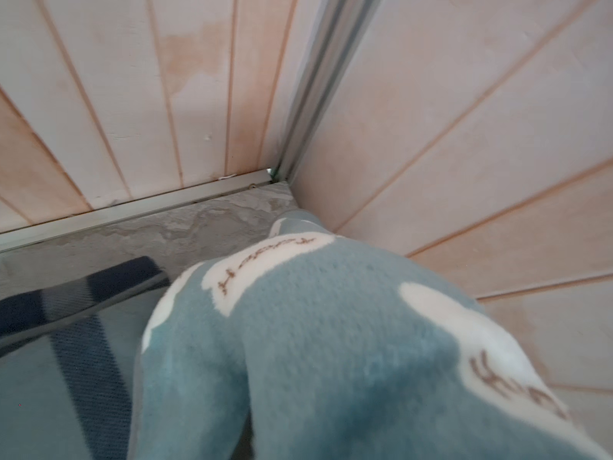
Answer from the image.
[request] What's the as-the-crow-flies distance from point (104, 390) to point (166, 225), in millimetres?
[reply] 198 mm
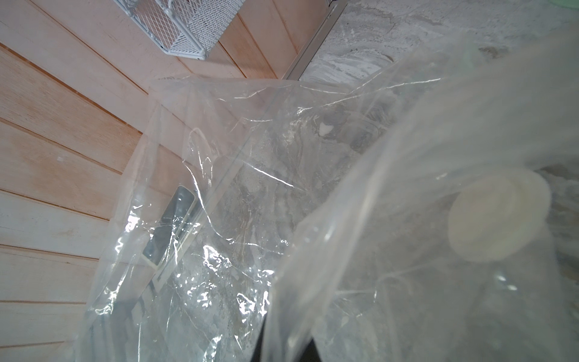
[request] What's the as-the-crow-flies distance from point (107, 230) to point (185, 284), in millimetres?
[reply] 185 mm
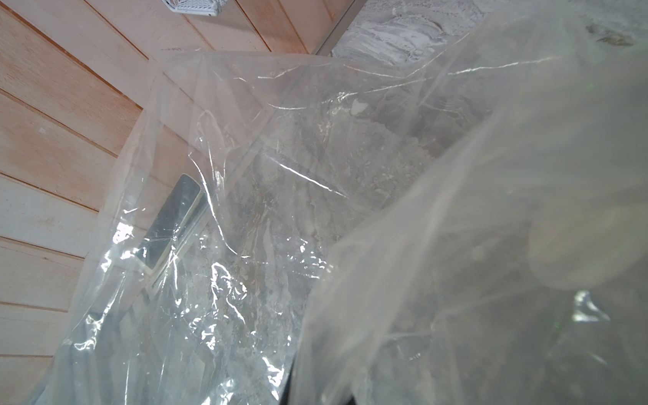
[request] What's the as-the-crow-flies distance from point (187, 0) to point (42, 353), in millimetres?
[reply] 509 mm
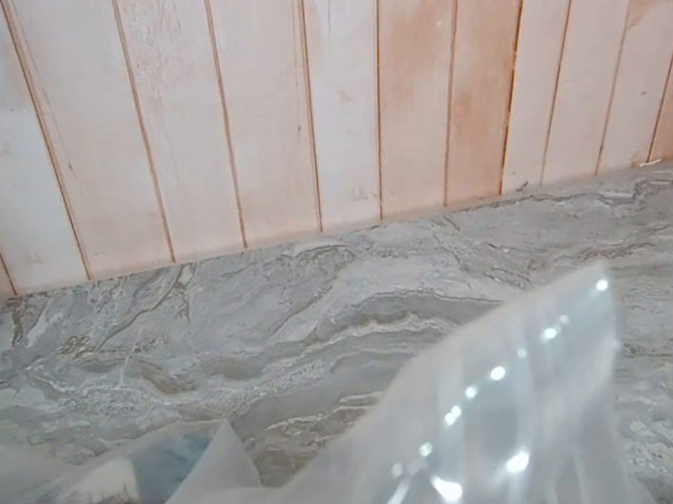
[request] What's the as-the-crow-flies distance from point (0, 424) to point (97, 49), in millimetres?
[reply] 260 mm
